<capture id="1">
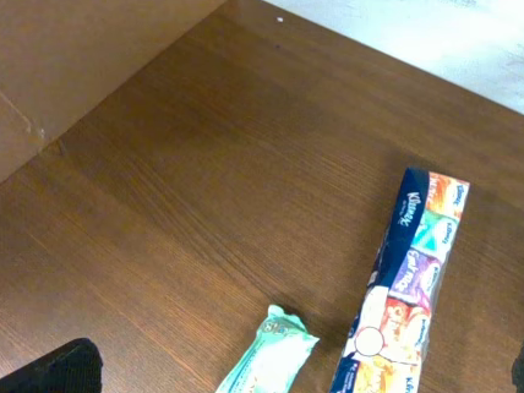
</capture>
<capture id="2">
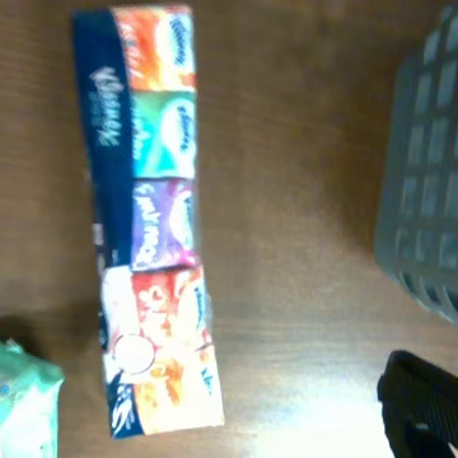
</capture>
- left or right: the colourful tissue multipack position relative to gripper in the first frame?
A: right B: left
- A
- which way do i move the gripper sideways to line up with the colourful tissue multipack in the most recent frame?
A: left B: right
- A
